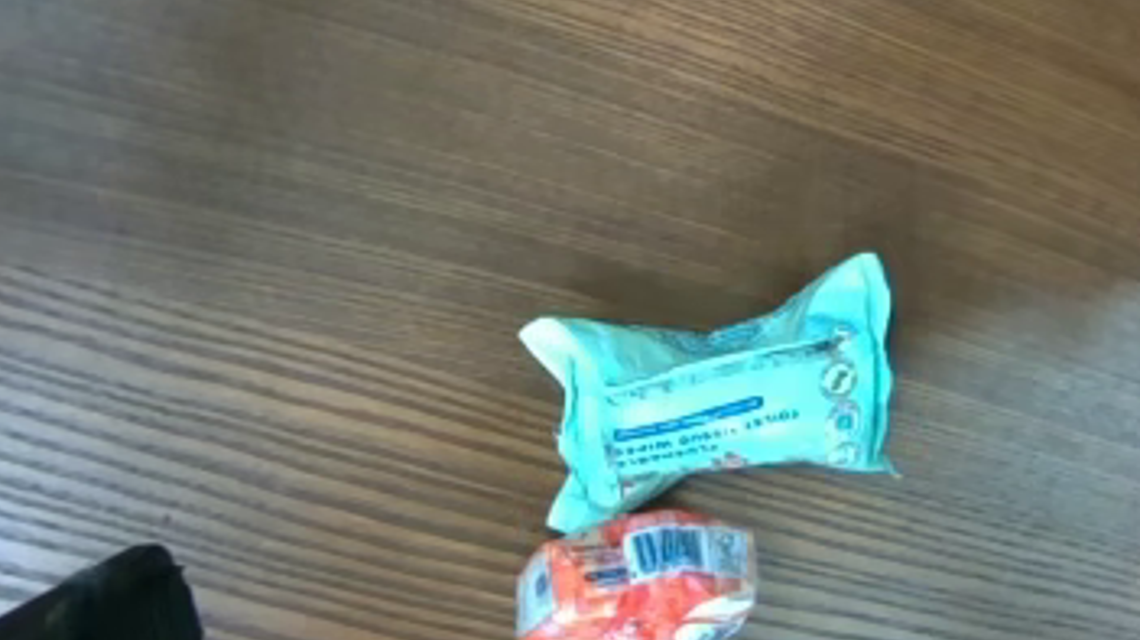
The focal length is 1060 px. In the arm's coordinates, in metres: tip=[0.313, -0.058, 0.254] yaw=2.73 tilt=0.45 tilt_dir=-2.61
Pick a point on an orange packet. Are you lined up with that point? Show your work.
Orange packet: pixel (644, 583)
Going straight down, the gripper lands at: (503, 254)
Offset right in the picture ≈ 0.040 m
Offset up in the picture ≈ -0.099 m
Picture right, in the arm's axes = (cos(yaw), sin(yaw)) = (cos(2.73), sin(2.73)) = (-0.916, 0.400)
Picture up, in the arm's axes = (-sin(yaw), cos(yaw)) = (-0.400, -0.916)
Move = offset right × picture right + offset up × picture up = 0.040 × (-0.916, 0.400) + (-0.099) × (-0.400, -0.916) = (0.003, 0.107) m
Goal = tip + move = (0.313, -0.058) + (0.003, 0.107) = (0.316, 0.049) m
Length of the move = √(0.003² + 0.107²) = 0.107 m
Lined up (within 0.02 m)? 0.107 ≥ 0.02, so no
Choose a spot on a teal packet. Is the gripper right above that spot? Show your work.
Teal packet: pixel (761, 391)
Going straight down, the gripper lands at: (503, 254)
Offset right in the picture ≈ 0.078 m
Offset up in the picture ≈ -0.040 m
Picture right, in the arm's axes = (cos(yaw), sin(yaw)) = (cos(2.73), sin(2.73)) = (-0.916, 0.400)
Picture up, in the arm's axes = (-sin(yaw), cos(yaw)) = (-0.400, -0.916)
Move = offset right × picture right + offset up × picture up = 0.078 × (-0.916, 0.400) + (-0.040) × (-0.400, -0.916) = (-0.055, 0.068) m
Goal = tip + move = (0.313, -0.058) + (-0.055, 0.068) = (0.258, 0.010) m
Length of the move = √((-0.055)² + 0.068²) = 0.087 m
Lined up (within 0.02 m)? 0.087 ≥ 0.02, so no
